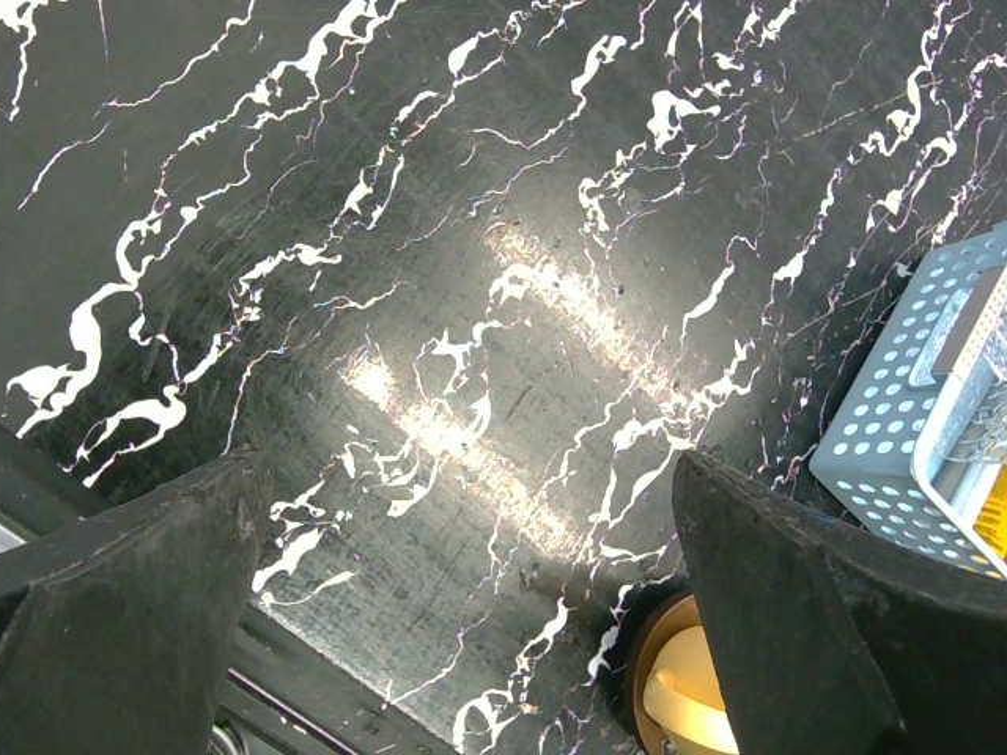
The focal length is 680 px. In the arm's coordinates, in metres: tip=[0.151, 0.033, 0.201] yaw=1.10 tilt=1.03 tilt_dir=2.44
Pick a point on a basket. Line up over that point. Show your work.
Basket: pixel (897, 425)
Going straight down, the gripper lands at: (335, 460)
Error right in the picture ≈ 0.300 m
Error up in the picture ≈ 0.019 m
Picture right, in the arm's axes = (cos(yaw), sin(yaw)) = (cos(1.10), sin(1.10)) = (0.454, 0.891)
Picture up, in the arm's axes = (-sin(yaw), cos(yaw)) = (-0.891, 0.454)
Move = error right × picture right + error up × picture up = 0.300 × (0.454, 0.891) + 0.019 × (-0.891, 0.454) = (0.119, 0.276) m
Target = tip + move = (0.151, 0.033) + (0.119, 0.276) = (0.270, 0.309) m
Length of the move = √(0.119² + 0.276²) = 0.301 m
Already lined up (within 0.02 m)? 0.301 ≥ 0.02, so no
